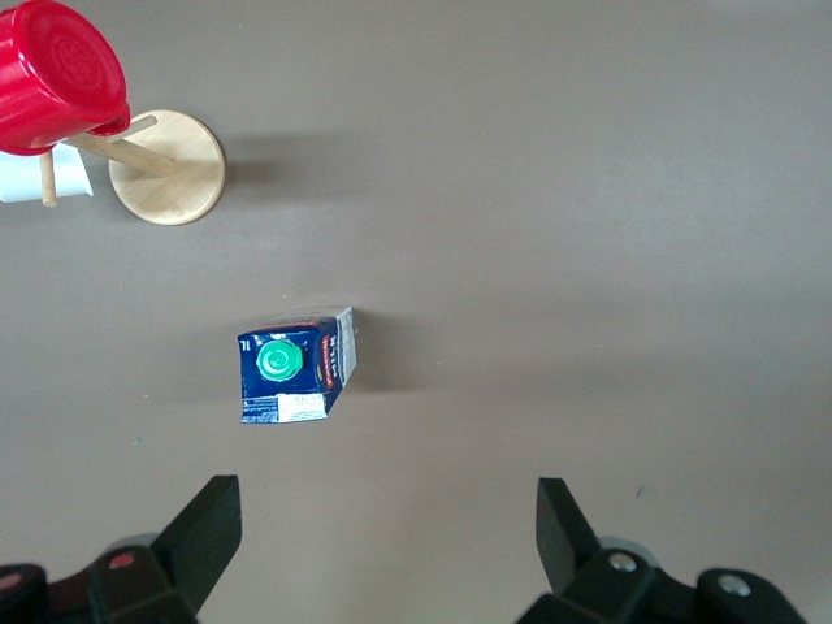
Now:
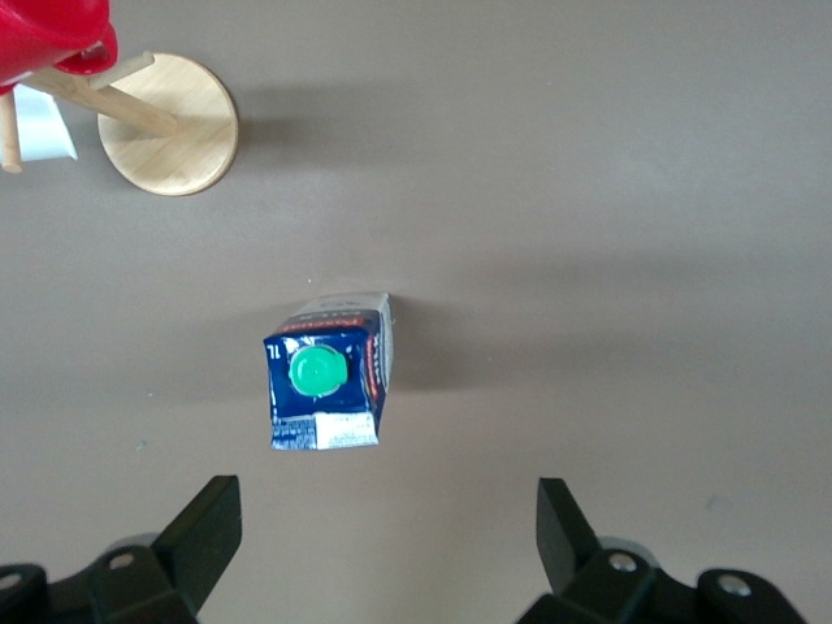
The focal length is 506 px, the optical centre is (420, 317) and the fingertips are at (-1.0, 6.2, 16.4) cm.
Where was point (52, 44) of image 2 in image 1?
[86, 119]
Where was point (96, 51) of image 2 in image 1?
[115, 120]
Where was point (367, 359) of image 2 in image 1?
[322, 354]
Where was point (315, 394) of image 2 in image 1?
[277, 379]
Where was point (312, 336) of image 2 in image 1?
[277, 333]
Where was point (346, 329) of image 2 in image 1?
[304, 328]
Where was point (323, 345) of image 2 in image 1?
[284, 340]
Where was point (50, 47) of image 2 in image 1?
[83, 121]
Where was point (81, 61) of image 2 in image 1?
[104, 127]
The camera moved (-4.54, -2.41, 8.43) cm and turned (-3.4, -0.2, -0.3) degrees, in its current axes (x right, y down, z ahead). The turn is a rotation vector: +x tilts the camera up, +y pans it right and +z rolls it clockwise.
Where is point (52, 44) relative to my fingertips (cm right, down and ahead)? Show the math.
Match in image 1: (86, 119)
Lens distortion: small
Without the rotation = (86, 119) rotated by (3.4, 0.2, 0.3) degrees = (81, 82)
Disparity in y = 82 - 44 = 38 px
Pixels from centre = 82 - 317 = -235 px
Depth = (focal length · move down - pixels from centre · move ahead) / disparity = (506 · (-2.41) - (-235) · 8.43) / 38 = (-1219.46 - (-1981.05)) / 38 = 761.59 / 38 = 20.0 cm
Right of the camera ≈ -14.7 cm
Down from the camera ≈ -10.9 cm
Offset = (right, down, depth) - fingertips = (-14.7, -10.9, 20.0) - (-1.0, 6.2, 16.4) = (-13.7, -17.1, 3.6) cm
Between the fingers? no
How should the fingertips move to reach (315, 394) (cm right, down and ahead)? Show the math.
Match in image 1: (277, 379)
Lens distortion: small
Without the rotation = (277, 379) rotated by (3.4, 0.2, 0.3) degrees = (279, 348)
Disparity in y = 348 - 394 = -46 px
Pixels from centre = 348 - 317 = 31 px
Depth = (focal length · move down - pixels from centre · move ahead) / disparity = (506 · (-2.41) - 31 · 8.43) / (-46) = (-1219.46 - 261.33) / (-46) = -1480.79 / (-46) = 32.2 cm
Right of the camera = (x - centre x) · depth / focal length = (315 - 420) · 32.2 / 506 = -6.7 cm
Down from the camera = (y - centre y) · depth / focal length = (394 - 317) · 32.2 / 506 = 4.9 cm
Offset = (right, down, depth) - fingertips = (-6.7, 4.9, 32.2) - (-1.0, 6.2, 16.4) = (-5.7, -1.3, 15.8) cm
Between the fingers? no
